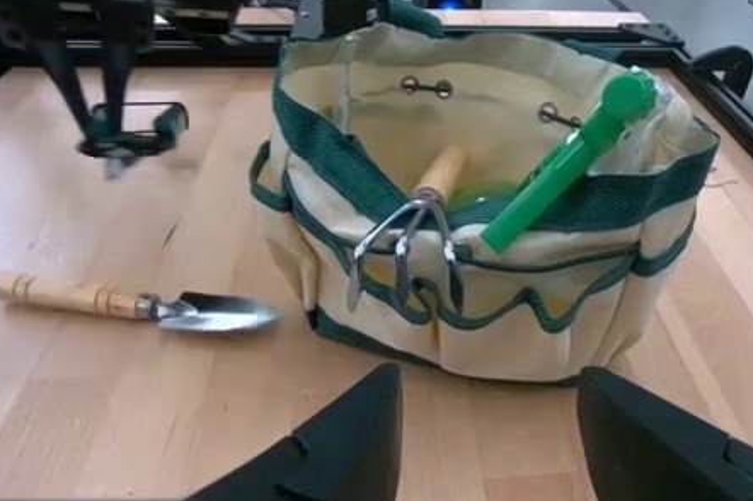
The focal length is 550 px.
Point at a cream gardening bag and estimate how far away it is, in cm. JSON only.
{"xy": [559, 293], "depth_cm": 22.9}
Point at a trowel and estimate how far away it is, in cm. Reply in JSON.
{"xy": [200, 314], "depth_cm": 31.6}
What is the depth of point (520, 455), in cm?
27.0
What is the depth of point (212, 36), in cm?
55.7
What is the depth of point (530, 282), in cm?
22.4
